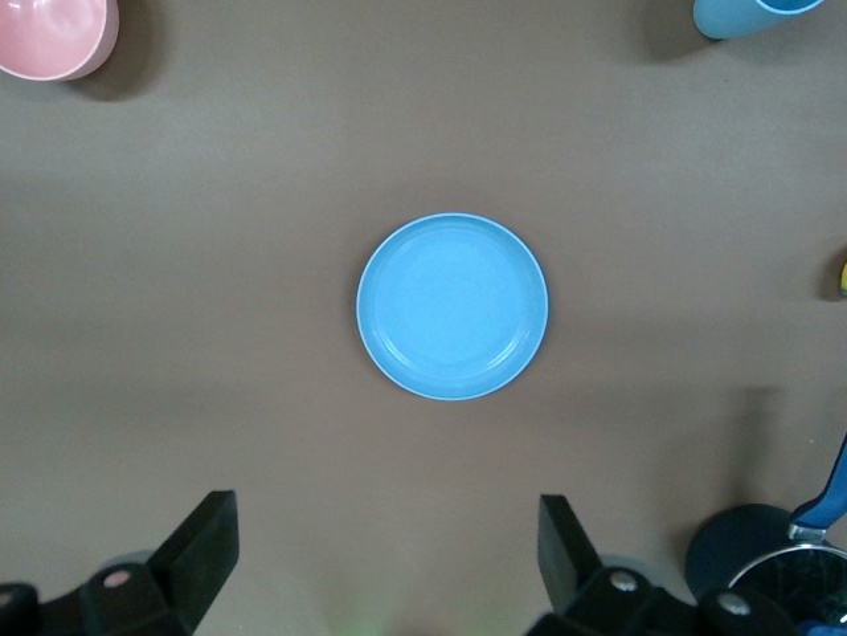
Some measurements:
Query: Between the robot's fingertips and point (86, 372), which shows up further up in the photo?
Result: Point (86, 372).
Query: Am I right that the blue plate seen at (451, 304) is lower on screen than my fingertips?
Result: No.
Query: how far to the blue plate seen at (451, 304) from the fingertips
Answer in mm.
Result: Approx. 393 mm.
